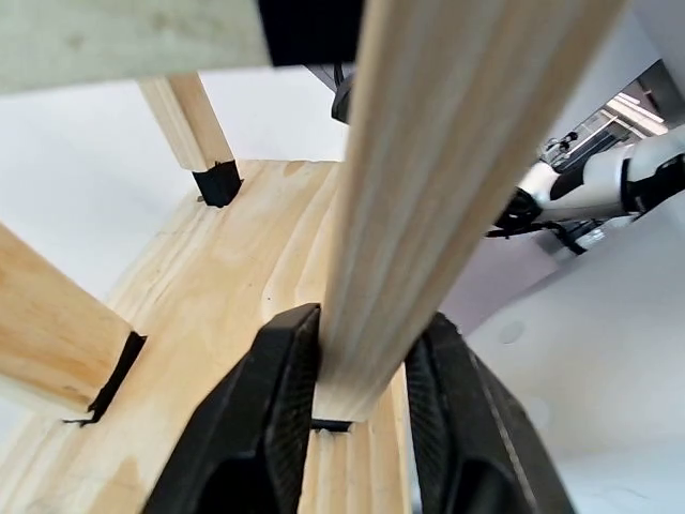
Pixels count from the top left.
Question: Tell me which of point (119, 395) and point (393, 469) is more distant from the lens.
(A) point (119, 395)
(B) point (393, 469)
Answer: A

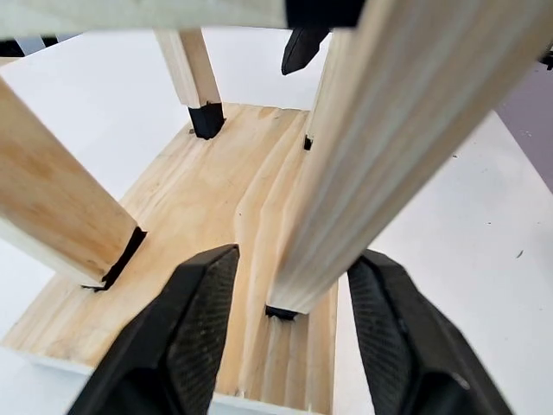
Question: Tell me which of point (311, 352) and point (511, 243) is more distant from the lens.
(A) point (311, 352)
(B) point (511, 243)
Answer: B

